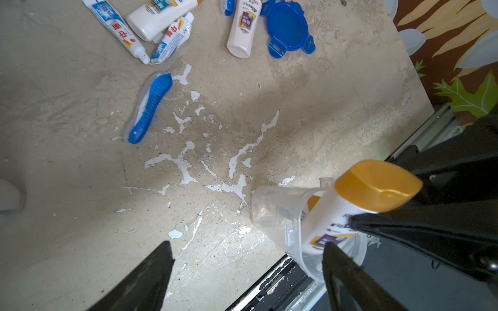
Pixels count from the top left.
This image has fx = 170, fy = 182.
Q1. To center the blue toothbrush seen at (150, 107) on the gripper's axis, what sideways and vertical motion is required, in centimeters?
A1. You'd move 13.1 cm to the left and 3.3 cm up.

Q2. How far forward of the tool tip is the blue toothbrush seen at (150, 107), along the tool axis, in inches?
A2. Approx. 6.9 in.

